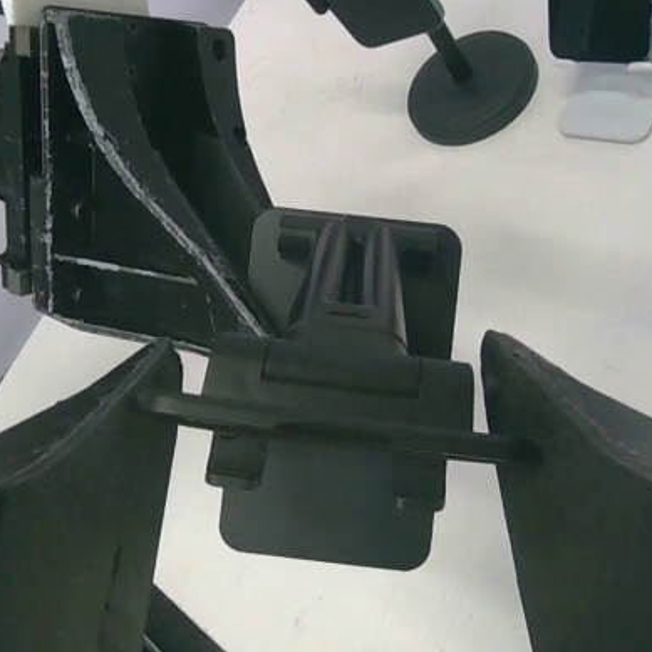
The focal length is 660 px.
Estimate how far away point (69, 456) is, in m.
0.086
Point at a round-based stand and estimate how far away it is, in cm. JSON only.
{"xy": [456, 113], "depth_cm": 53.4}
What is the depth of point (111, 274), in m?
0.219
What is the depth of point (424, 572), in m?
0.390
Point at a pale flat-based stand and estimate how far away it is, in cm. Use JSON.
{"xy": [615, 104], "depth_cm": 47.1}
